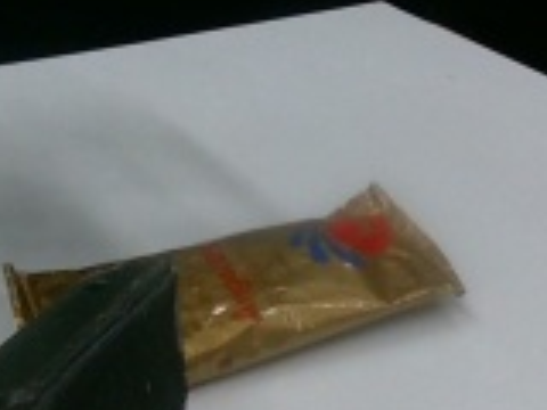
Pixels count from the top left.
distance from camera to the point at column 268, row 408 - 12.4in
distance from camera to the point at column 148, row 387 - 3.3in
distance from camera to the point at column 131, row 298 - 3.3in
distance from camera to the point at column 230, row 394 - 12.7in
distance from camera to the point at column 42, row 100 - 22.1in
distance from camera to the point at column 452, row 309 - 14.5in
